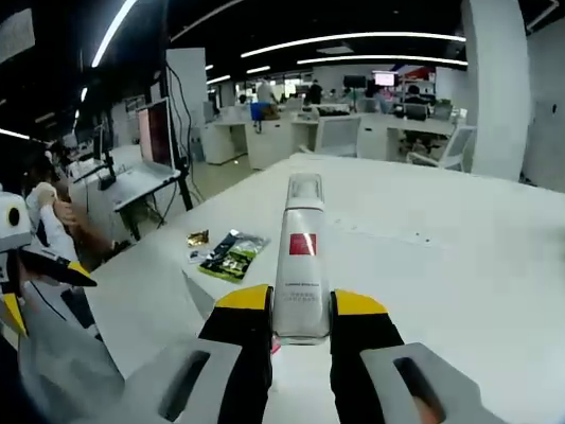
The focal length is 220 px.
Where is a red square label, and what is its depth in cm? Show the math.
Position in the image: (300, 245)
Opposite edges: (289, 244), (316, 244)
Span in pixels = 316 - 289 = 27 px
Actual span ~ 1.5 cm
Distance = focal length * actual span / span in pixels = 220 * 1.5 / 27 = 12.2 cm
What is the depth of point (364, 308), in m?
0.086
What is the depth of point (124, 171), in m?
0.749
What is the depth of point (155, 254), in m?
0.475
